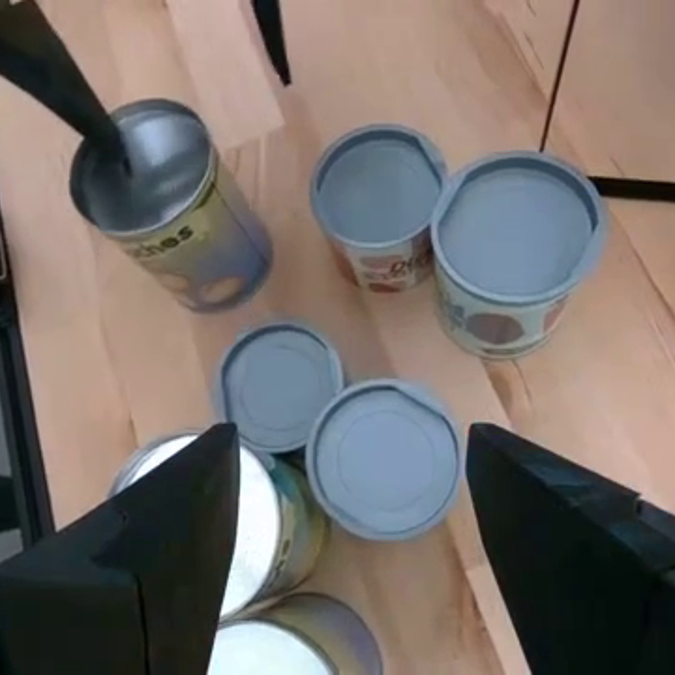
Can you estimate how wide the can at (169, 209) actually is? Roughly is fine.
I'd put it at 2in.
